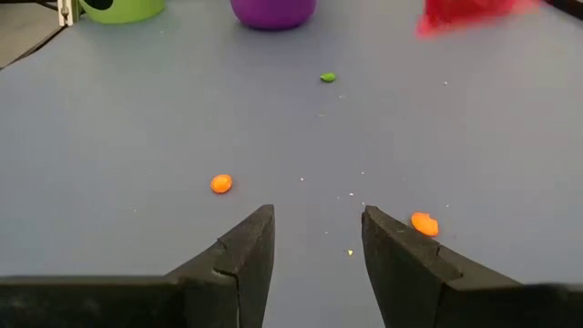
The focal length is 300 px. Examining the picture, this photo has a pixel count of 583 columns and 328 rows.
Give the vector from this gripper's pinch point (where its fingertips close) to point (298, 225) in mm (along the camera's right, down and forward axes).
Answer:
(-7, 19, 74)

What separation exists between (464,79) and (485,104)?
4.5 cm

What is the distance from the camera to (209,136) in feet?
0.802

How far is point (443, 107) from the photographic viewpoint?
0.881 ft

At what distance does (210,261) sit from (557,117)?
1.053 feet

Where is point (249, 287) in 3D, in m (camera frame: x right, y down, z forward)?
(-0.010, 0.027, 0.066)

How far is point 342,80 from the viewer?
0.994 ft

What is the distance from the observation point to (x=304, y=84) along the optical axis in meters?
0.300

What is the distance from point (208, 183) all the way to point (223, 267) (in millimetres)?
155

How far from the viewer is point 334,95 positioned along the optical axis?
0.284 m

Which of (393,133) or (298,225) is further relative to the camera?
(393,133)

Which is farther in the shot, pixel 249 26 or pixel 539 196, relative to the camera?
pixel 249 26

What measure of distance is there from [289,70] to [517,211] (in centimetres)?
23.9

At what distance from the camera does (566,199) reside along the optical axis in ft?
0.636

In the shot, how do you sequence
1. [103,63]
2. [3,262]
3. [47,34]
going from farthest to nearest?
[47,34]
[103,63]
[3,262]

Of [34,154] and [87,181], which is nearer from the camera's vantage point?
[87,181]

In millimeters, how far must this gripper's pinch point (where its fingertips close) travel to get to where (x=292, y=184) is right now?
98

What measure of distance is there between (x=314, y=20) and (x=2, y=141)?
374 mm

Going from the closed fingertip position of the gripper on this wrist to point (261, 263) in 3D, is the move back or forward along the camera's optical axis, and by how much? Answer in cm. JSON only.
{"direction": "back", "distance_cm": 3.1}

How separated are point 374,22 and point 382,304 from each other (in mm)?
415

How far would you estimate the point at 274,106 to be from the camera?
10.77 inches

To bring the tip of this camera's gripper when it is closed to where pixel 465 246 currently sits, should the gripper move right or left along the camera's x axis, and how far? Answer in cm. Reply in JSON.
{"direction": "right", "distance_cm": 9.1}

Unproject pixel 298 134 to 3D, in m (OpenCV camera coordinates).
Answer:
(0.004, -0.026, 0.245)

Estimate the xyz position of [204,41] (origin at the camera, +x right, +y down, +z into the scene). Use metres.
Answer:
(-0.113, -0.158, 0.375)

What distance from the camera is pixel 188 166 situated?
221mm

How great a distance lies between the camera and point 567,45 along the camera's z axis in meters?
0.354

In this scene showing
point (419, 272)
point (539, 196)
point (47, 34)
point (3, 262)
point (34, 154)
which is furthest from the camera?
point (47, 34)
